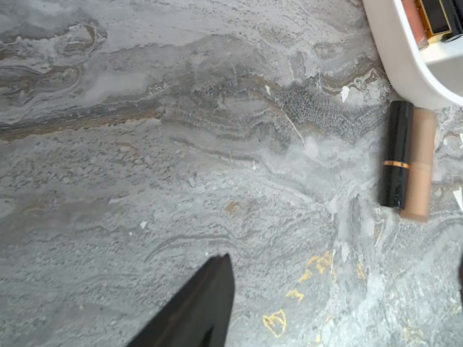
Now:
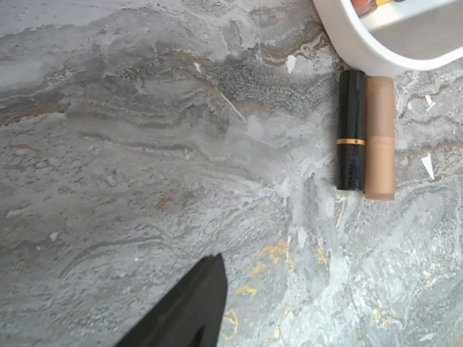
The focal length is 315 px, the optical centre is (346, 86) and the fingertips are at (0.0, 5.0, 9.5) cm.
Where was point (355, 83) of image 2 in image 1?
[404, 112]
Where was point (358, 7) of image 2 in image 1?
[417, 43]
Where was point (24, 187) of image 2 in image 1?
[124, 179]
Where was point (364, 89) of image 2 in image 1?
[411, 118]
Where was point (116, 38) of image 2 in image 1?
[205, 59]
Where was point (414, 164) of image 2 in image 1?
[446, 195]
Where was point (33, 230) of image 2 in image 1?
[128, 217]
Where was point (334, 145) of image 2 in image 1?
[379, 169]
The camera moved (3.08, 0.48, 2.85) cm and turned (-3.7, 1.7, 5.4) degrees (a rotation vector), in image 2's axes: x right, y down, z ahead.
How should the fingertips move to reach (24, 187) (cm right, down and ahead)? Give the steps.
In image 1: (124, 179)
Lens distortion: small
Without the rotation = (124, 179) rotated by (3.7, -1.7, -5.4) degrees = (123, 180)
Parallax in x = 123 − 24 = 99 px
Pixels from centre = 123 − 346 = -223 px
Depth = (focal length × move right − pixels from centre × move ahead) ÷ parallax = (315 × 3.08 − (-223) × 2.85) ÷ 99 = (970.2 − (-635.55)) ÷ 99 = 1605.75 ÷ 99 = 16.2 cm
Right of the camera ≈ -16.6 cm
Down from the camera ≈ 4.9 cm
Offset = (right, down, depth) − fingertips = (-16.6, 4.9, 16.2) − (0.0, 5.0, 9.5) = (-16.6, -0.1, 6.7) cm
Between the fingers? no
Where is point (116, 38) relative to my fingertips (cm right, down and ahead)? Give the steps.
In image 1: (205, 59)
Lens distortion: small
Without the rotation = (205, 59) rotated by (3.7, -1.7, -5.4) degrees = (190, 52)
Parallax in x = 190 − 116 = 74 px
Pixels from centre = 190 − 346 = -156 px
Depth = (focal length × move right − pixels from centre × move ahead) ÷ parallax = (315 × 3.08 − (-156) × 2.85) ÷ 74 = (970.2 − (-444.6)) ÷ 74 = 1414.8 ÷ 74 = 19.1 cm
Right of the camera = (x − centre x) × depth ÷ focal length = (116 − 346) × 19.1 ÷ 315 = -13.9 cm
Down from the camera = (y − centre y) × depth ÷ focal length = (38 − 86) × 19.1 ÷ 315 = -2.9 cm
Offset = (right, down, depth) − fingertips = (-13.9, -2.9, 19.1) − (0.0, 5.0, 9.5) = (-13.9, -7.9, 9.6) cm
Between the fingers? no
